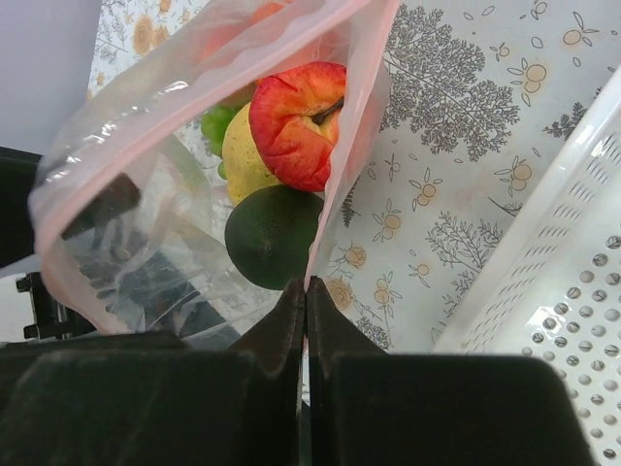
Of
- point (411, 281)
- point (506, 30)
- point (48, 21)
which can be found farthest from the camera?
point (48, 21)

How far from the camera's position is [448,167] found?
0.871 ft

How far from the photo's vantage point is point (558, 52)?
0.729ft

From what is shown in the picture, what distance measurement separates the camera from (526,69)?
0.23 m

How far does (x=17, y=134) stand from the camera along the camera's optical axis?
571mm

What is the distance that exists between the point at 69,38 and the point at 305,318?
0.65 meters

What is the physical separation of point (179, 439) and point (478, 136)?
26.7cm

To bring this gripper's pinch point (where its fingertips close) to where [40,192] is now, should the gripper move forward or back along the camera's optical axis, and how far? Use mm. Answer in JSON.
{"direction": "back", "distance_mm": 34}

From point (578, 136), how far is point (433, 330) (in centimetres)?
17.3

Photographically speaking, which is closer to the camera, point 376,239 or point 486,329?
point 486,329

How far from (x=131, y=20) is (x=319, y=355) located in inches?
21.84

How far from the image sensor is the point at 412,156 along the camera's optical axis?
0.28 metres

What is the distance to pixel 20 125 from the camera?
22.36 inches

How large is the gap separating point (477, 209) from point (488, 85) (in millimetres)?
80

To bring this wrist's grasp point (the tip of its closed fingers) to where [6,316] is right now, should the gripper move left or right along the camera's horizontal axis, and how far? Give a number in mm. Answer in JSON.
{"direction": "left", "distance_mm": 282}

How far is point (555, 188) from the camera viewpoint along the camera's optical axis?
0.16m

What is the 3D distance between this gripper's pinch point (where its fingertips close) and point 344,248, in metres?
0.18

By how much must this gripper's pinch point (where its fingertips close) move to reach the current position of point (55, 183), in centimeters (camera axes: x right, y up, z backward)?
(-7.6, 3.6, 3.5)

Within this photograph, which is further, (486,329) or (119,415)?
(486,329)

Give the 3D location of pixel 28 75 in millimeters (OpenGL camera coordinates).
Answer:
(-404, 232, -539)

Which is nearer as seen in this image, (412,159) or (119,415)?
(119,415)

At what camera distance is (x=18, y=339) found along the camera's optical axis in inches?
13.91

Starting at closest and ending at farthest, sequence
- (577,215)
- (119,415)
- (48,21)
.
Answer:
(119,415)
(577,215)
(48,21)

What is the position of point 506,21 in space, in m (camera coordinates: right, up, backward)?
(0.123, 0.135, -0.236)

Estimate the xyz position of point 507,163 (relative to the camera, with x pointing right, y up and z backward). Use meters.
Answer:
(0.127, 0.047, -0.243)

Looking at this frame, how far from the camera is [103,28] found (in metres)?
0.53
